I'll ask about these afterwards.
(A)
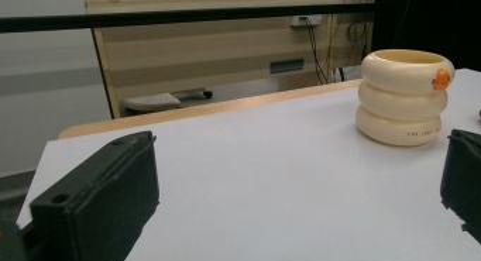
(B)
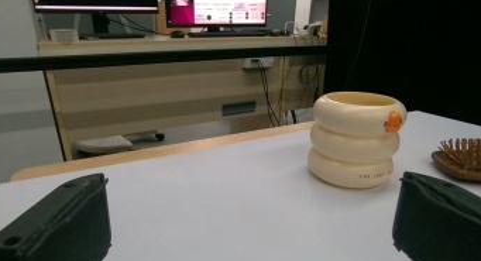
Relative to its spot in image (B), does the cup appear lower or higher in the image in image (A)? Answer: Higher
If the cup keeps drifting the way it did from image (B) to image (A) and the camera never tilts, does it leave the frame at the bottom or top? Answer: Top
